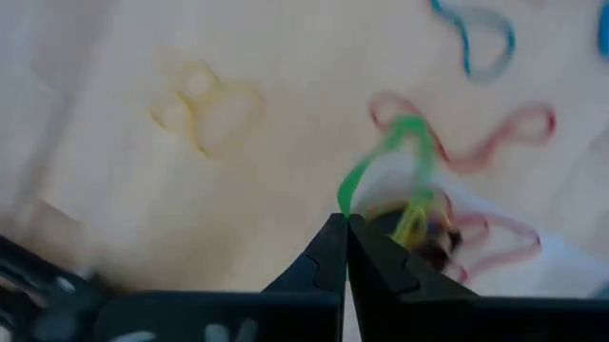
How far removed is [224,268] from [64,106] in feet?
0.649

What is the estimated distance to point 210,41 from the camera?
0.793 ft

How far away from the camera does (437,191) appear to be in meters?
0.253

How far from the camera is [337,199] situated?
0.860ft

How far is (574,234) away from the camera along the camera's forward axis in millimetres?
254

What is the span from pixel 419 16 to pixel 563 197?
7.32 inches

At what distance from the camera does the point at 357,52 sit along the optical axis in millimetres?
235

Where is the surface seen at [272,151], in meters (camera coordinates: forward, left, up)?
(0.258, 0.029, 0.019)

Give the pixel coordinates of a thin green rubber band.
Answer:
(381, 161)

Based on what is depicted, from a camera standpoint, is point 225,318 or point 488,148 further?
point 488,148

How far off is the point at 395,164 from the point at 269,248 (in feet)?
0.432

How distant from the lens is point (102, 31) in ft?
0.808

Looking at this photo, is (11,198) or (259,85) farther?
(11,198)

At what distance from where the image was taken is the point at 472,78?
233 millimetres

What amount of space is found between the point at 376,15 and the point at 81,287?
0.346 m

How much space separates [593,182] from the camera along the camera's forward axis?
24.3cm

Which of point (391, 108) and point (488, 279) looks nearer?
point (391, 108)

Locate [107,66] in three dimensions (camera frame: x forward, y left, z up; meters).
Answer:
(0.252, 0.166, 0.089)
